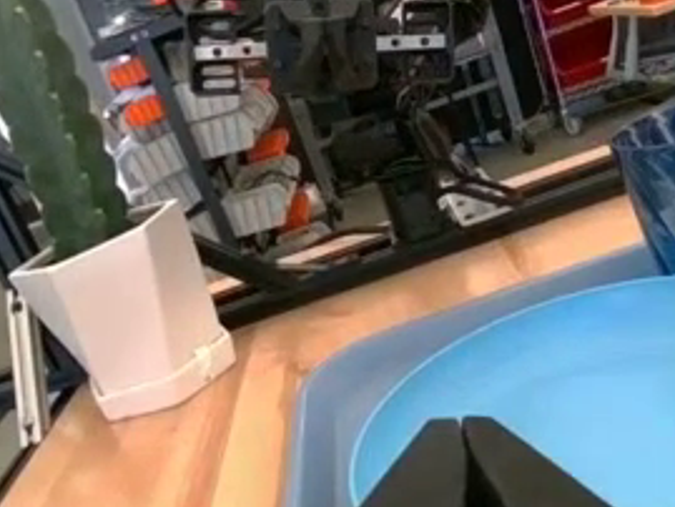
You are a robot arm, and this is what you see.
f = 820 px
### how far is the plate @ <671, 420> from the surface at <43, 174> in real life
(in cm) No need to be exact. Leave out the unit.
49

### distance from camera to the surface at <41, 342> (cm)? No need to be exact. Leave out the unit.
75

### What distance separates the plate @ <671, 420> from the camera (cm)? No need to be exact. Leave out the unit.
37

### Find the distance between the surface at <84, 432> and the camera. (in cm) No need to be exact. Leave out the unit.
66

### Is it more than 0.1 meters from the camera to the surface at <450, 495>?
no

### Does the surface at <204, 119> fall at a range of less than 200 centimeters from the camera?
no

